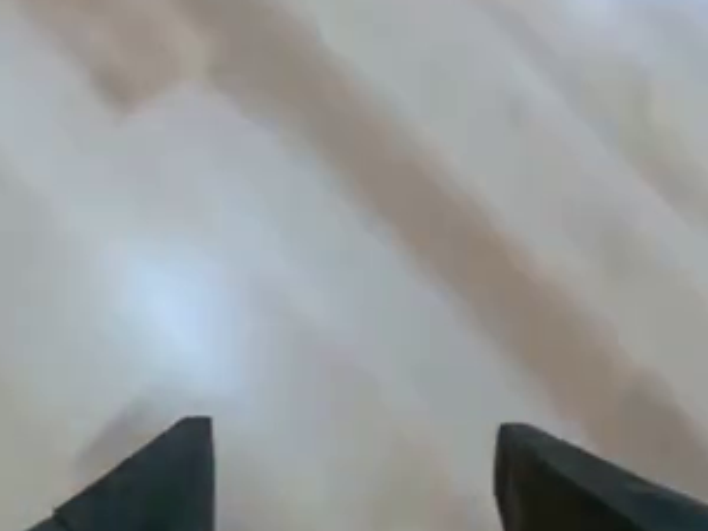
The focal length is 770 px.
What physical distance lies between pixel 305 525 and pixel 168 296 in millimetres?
87

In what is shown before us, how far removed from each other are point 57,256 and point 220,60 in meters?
0.097

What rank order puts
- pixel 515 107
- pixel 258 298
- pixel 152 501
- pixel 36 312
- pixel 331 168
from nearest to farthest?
pixel 152 501 < pixel 36 312 < pixel 258 298 < pixel 331 168 < pixel 515 107

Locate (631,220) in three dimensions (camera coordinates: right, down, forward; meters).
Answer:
(0.111, -0.017, 0.321)

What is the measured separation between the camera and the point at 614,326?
0.301m

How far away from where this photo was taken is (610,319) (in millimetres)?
302

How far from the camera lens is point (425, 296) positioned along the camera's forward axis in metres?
0.280

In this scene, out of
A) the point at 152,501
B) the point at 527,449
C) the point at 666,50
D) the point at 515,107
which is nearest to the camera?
the point at 152,501

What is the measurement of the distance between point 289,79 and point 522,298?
0.394ft

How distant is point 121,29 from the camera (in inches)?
10.95

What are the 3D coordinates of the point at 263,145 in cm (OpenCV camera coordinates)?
(-3.3, -4.3, 28.0)

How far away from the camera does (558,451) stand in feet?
0.302

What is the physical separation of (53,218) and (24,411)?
0.064 m

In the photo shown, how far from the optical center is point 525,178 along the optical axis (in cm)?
31.1

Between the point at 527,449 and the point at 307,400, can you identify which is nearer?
the point at 527,449

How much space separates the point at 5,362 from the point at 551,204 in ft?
0.687

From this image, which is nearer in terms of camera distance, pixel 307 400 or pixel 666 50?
pixel 307 400

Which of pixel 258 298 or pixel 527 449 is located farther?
pixel 258 298

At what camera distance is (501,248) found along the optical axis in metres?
0.297

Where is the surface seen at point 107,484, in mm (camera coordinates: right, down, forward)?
(-27, 24, 79)

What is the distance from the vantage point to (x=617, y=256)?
1.026 ft

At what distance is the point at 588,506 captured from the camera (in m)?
0.079

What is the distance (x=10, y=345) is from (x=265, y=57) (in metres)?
0.141
